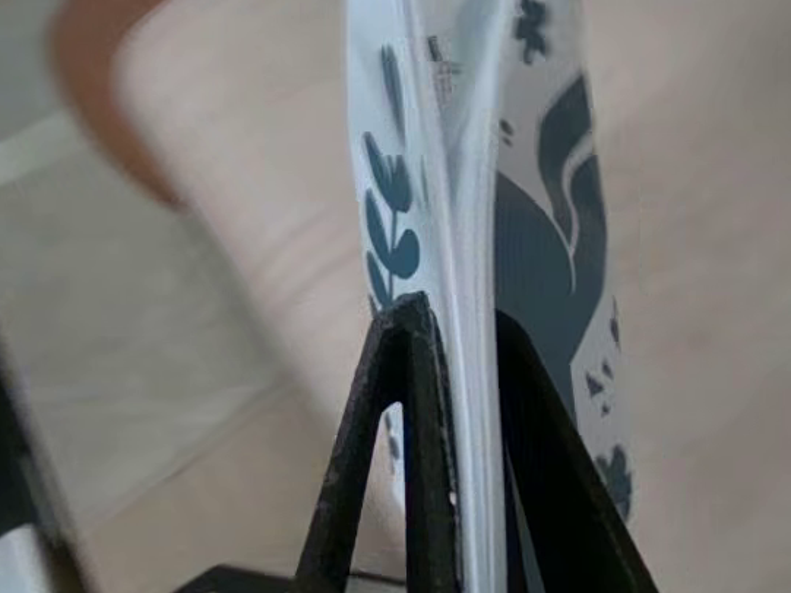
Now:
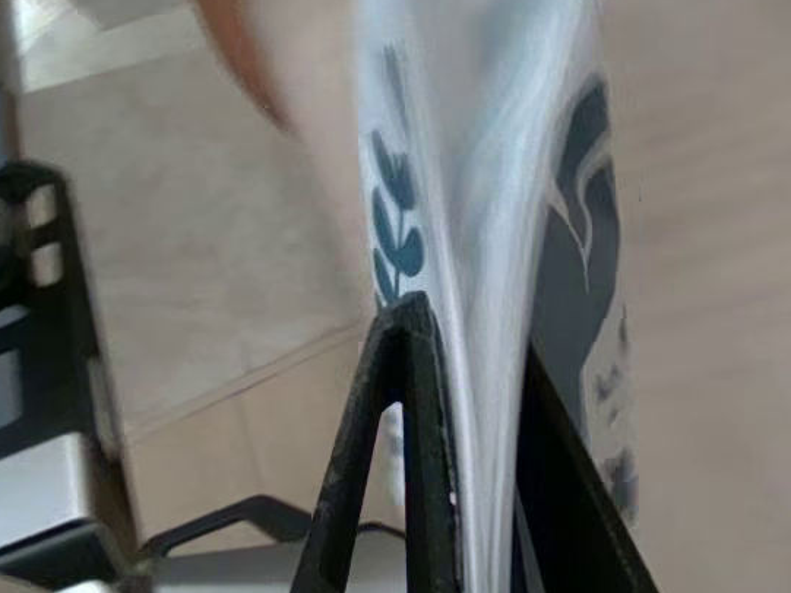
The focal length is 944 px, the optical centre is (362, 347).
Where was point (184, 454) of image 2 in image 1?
[133, 546]
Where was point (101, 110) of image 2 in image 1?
out of view
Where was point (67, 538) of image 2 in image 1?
out of view
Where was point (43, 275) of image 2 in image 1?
out of view
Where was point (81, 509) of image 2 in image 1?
out of view
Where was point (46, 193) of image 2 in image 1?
out of view
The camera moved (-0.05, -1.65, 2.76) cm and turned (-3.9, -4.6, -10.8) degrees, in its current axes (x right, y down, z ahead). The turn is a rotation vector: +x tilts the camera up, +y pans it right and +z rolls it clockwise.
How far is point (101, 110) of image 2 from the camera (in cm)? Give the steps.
Match in image 1: out of view, so can't triangulate
Estimated depth: about 175.6 cm
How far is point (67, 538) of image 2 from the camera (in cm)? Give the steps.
Match in image 1: out of view, so can't triangulate
Estimated depth: about 49.5 cm
